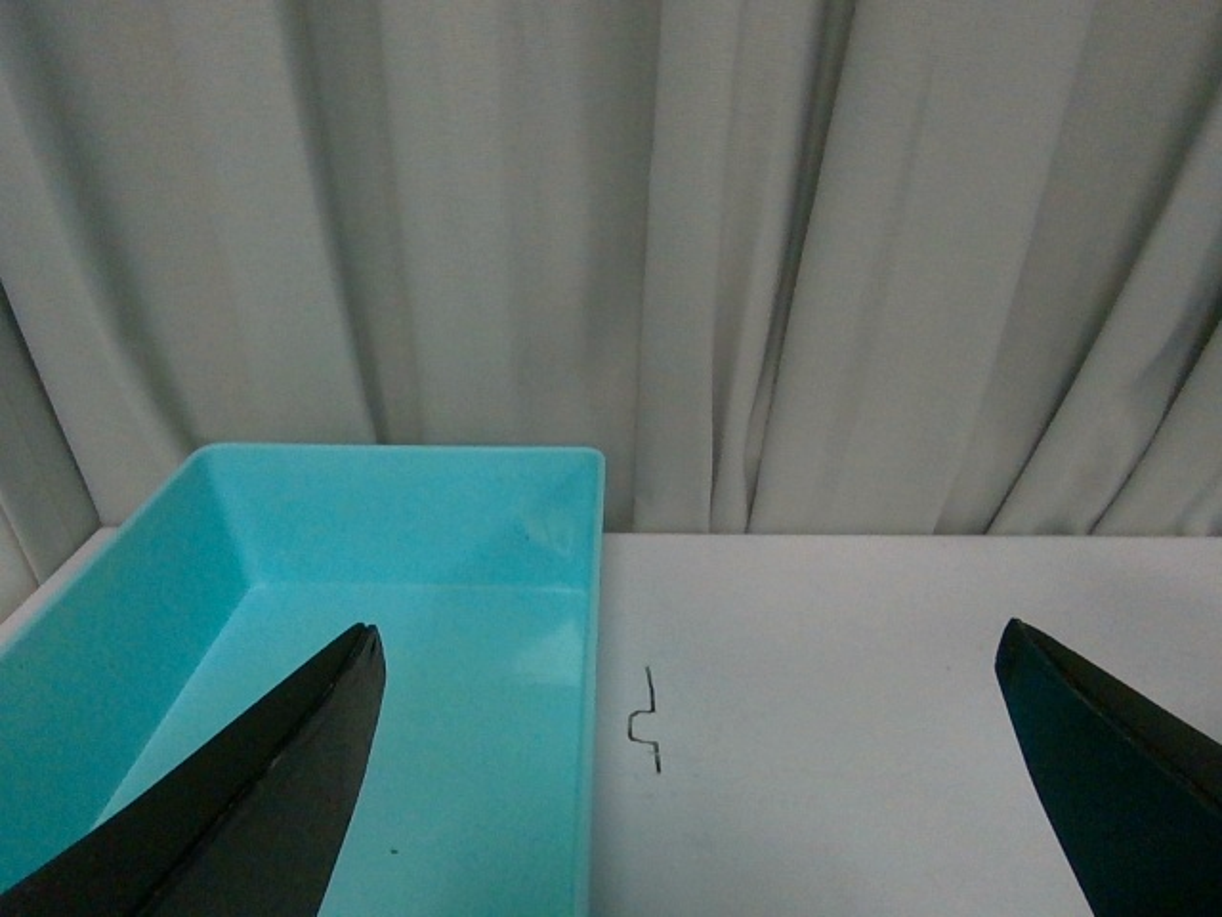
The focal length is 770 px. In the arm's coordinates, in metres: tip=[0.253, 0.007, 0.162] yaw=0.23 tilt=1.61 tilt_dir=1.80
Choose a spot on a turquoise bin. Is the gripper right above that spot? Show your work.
Turquoise bin: at (264, 549)
Going straight down, the gripper lands: below the picture
Error right in the picture ~ -0.225 m
Error up in the picture ~ 0.326 m
Picture right, in the arm's axes = (cos(yaw), sin(yaw)) = (cos(0.23), sin(0.23)) = (0.974, 0.228)
Picture up, in the arm's axes = (-sin(yaw), cos(yaw)) = (-0.228, 0.974)
Move = error right * picture right + error up * picture up = -0.225 * (0.974, 0.228) + 0.326 * (-0.228, 0.974) = (-0.293, 0.266) m
Target = tip + move = (0.253, 0.007) + (-0.293, 0.266) = (-0.040, 0.273) m
Distance to move = sqrt((-0.293)**2 + 0.266**2) = 0.396 m
Lined up (within 0.02 m)? 0.396 >= 0.02, so no
